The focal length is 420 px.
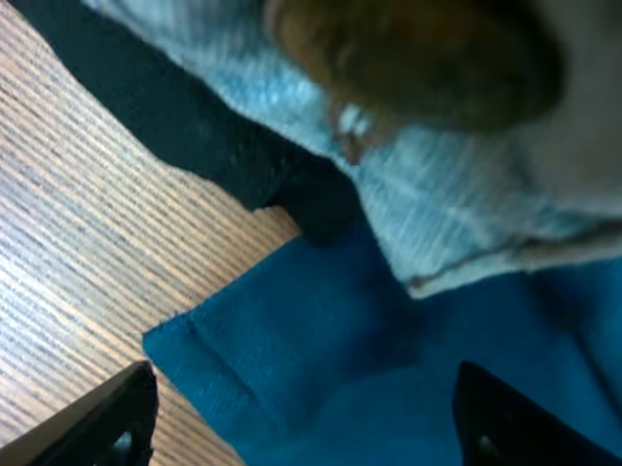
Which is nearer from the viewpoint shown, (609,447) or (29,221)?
(29,221)

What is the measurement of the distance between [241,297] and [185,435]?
0.139 feet

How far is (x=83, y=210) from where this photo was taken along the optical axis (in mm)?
102

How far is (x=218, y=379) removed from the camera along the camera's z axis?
110 mm

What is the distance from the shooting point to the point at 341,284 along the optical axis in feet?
0.355

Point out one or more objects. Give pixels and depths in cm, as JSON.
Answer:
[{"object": "blue fabric", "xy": [322, 376], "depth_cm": 11.3}]

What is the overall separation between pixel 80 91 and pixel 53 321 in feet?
0.189

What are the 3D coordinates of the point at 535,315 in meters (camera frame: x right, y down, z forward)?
(0.061, 0.022, 0.113)

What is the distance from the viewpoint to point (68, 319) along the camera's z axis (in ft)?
0.348

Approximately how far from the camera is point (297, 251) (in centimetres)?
10.6

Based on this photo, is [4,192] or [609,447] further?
[609,447]

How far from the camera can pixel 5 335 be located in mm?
106

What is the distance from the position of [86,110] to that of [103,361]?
0.063 m

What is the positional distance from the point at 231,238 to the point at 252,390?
4.1 cm

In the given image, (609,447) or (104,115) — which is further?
(609,447)

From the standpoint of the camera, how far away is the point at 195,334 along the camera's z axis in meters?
0.107

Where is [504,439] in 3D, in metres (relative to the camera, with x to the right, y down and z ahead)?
(0.034, 0.036, 0.072)

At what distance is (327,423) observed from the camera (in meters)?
0.116
